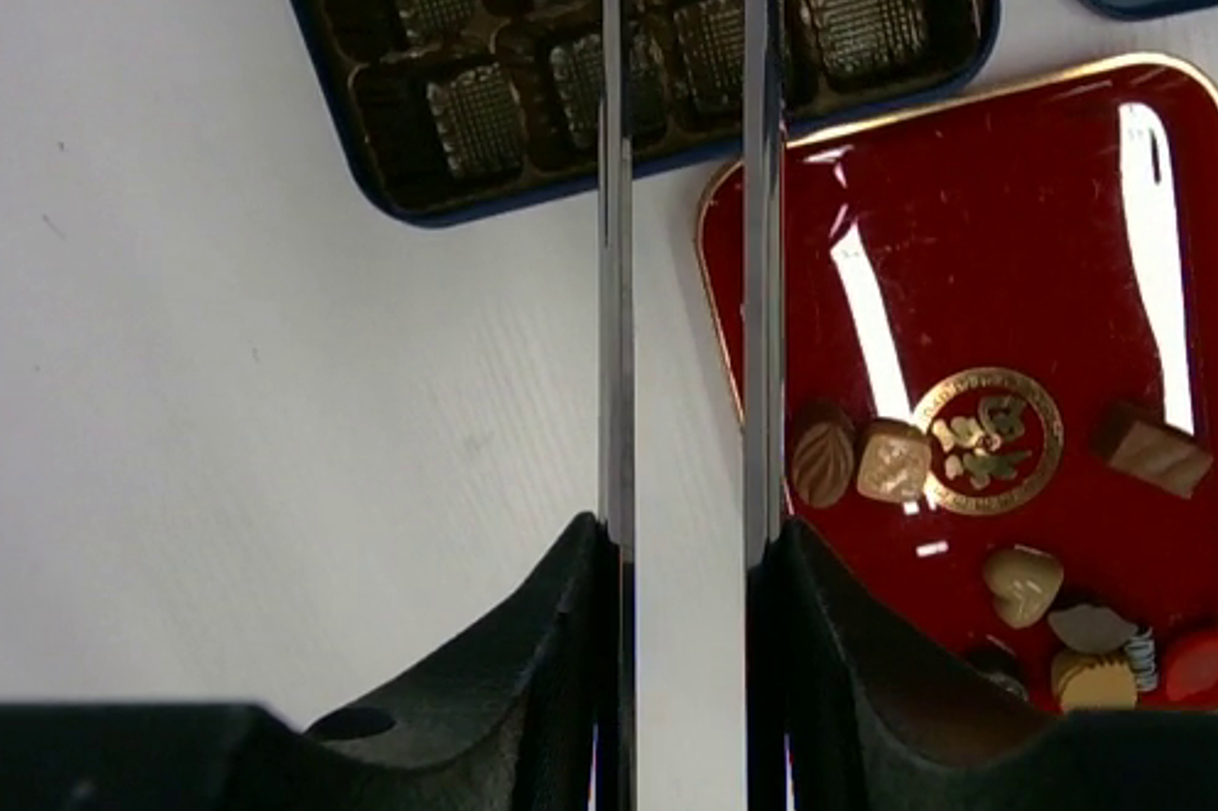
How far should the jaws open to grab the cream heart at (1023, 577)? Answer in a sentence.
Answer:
The cream heart at (1023, 577) is approximately 2.8cm in width.
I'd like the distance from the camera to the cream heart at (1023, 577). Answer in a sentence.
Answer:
Measured from the camera, the cream heart at (1023, 577) is 34.6cm away.
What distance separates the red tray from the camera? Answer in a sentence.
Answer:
In camera coordinates, the red tray has a depth of 32.1cm.
